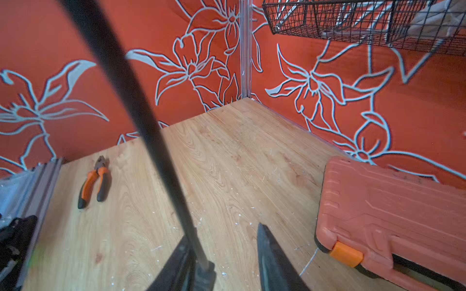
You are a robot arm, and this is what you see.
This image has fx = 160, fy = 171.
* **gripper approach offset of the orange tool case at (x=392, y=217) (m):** 0.10
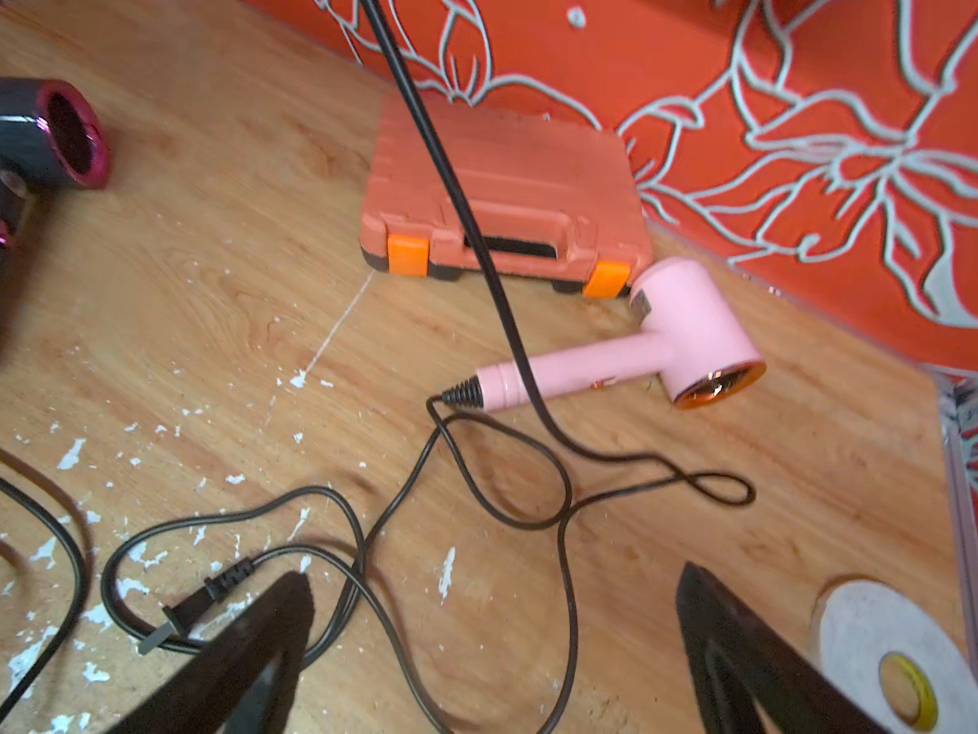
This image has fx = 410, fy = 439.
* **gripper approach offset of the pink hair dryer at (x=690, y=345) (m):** 0.24
